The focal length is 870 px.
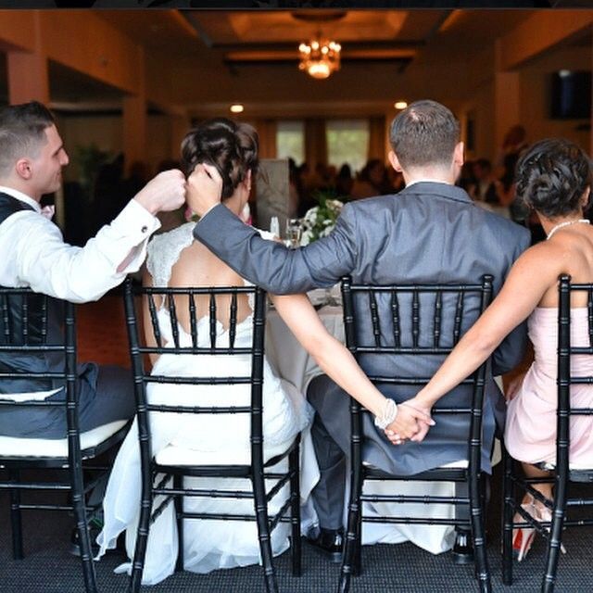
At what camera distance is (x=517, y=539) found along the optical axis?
292 cm

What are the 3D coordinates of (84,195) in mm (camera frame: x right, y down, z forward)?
(-3169, -1505, 12977)

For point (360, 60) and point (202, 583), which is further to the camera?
point (360, 60)

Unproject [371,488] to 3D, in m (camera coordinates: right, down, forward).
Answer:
(0.26, 0.68, 3.08)

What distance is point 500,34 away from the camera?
10.9m

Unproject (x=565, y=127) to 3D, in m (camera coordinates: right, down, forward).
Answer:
(3.68, -2.31, 11.85)

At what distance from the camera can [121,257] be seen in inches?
88.1

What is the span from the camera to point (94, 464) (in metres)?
3.89

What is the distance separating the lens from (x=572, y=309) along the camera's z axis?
7.78 ft

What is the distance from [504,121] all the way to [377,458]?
9.47 m

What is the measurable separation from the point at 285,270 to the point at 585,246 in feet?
2.75

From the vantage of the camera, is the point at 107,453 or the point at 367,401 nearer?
the point at 367,401

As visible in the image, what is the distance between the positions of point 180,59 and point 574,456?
1198 centimetres

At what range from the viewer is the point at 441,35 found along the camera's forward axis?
11242mm

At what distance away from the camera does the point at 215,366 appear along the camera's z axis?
2596 millimetres

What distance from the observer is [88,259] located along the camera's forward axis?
225 cm

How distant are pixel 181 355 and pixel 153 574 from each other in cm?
76

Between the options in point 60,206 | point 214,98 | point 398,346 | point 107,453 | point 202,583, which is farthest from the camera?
point 214,98

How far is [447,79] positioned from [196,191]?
12.8 metres

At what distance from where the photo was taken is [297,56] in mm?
12383

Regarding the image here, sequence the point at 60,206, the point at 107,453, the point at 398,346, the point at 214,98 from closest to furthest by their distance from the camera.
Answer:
the point at 398,346
the point at 107,453
the point at 60,206
the point at 214,98

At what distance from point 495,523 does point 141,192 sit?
6.22 ft

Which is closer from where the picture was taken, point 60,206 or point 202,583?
point 202,583
